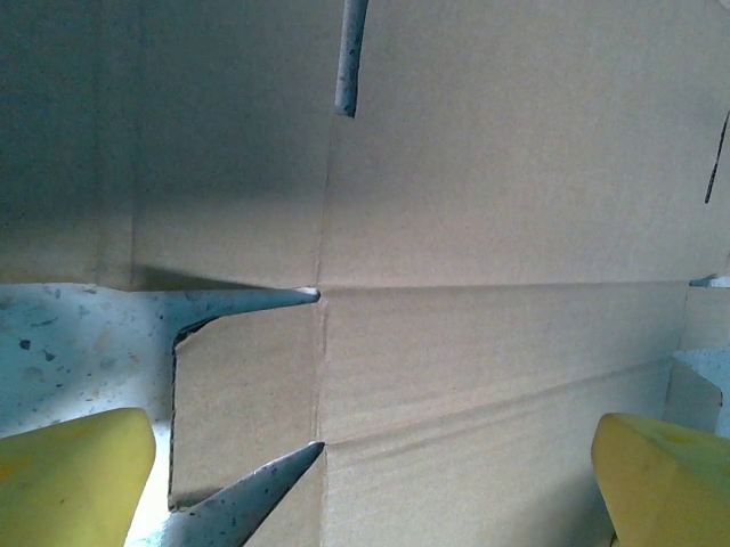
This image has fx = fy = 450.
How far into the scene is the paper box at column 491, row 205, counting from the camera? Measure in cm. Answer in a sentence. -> It's roughly 17.3 centimetres from the lens.
